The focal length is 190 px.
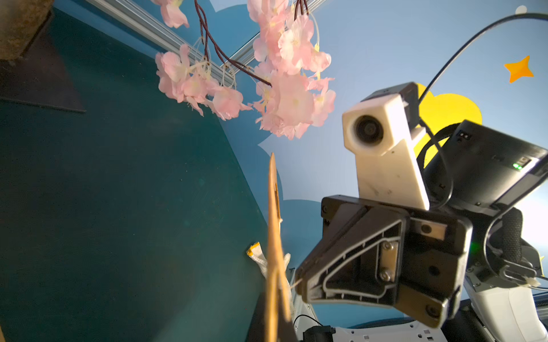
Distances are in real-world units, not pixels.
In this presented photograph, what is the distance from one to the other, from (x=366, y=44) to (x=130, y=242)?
71.4cm

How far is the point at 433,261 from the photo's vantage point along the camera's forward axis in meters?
0.13

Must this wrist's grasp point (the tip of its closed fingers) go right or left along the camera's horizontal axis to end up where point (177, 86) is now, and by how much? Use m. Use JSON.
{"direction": "left", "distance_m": 0.093}

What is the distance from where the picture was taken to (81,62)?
0.31 metres

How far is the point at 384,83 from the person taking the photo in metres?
0.56

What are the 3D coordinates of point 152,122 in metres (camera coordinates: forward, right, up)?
(0.388, -0.238, 0.120)

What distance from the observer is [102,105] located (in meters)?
0.31

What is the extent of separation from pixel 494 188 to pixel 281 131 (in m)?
0.19

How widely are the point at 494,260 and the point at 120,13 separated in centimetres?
60.1

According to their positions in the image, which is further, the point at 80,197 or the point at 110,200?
the point at 110,200

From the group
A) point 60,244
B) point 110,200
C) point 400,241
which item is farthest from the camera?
point 110,200

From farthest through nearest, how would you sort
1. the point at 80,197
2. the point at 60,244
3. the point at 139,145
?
the point at 139,145
the point at 80,197
the point at 60,244

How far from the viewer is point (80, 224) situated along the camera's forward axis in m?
0.23

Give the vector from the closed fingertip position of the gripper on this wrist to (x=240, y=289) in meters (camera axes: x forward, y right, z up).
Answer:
(0.337, -0.067, -0.167)

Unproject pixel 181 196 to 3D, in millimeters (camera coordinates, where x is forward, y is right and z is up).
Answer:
(383, -178, -20)

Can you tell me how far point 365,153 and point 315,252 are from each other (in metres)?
0.07

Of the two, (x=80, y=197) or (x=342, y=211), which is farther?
(x=80, y=197)

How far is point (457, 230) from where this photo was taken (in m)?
0.12

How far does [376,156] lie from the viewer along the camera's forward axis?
0.14 metres

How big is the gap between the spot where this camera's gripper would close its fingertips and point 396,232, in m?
0.10

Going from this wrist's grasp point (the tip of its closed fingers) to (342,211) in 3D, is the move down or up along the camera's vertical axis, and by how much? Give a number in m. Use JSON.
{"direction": "up", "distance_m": 0.030}

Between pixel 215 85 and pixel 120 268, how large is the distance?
24.8cm

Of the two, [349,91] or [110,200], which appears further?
[349,91]

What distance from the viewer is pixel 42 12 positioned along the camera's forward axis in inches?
7.95

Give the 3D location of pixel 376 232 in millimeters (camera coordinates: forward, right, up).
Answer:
(126, 70, -29)

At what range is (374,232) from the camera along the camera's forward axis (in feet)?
0.41

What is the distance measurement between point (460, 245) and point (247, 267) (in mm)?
435
